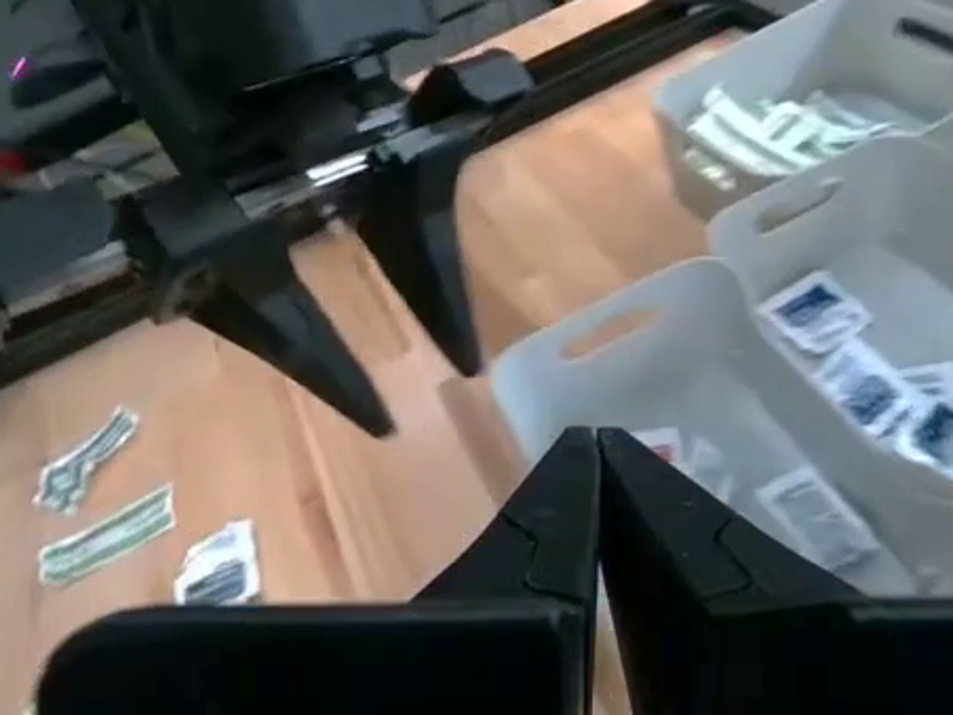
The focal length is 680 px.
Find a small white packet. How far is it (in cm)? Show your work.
Pixel: (804, 503)
Edge pixels: (782, 476), (853, 562)
Apparent size = sqrt((853 - 782)^2 + (562 - 476)^2) = 112 px
True size ≈ 5.1 cm
Depth = focal length * true size / apparent size = 680 * 5.1 / 112 = 31.0 cm
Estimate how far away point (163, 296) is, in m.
0.186
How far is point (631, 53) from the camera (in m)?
0.638
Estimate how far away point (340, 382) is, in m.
0.204
